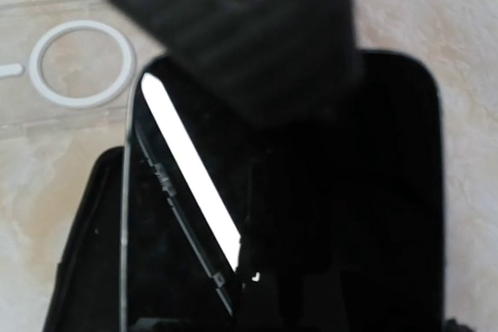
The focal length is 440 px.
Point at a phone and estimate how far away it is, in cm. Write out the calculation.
Position in the image: (304, 224)
Opposite edges: (123, 192), (442, 192)
Size in the image = 442 - 123 = 319 px
True size ≈ 7.0 cm
Depth = focal length · true size / size in the image = 440 · 7.0 / 319 = 9.7 cm
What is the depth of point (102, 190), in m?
0.19
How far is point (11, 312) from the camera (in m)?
0.16
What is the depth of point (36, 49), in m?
0.22
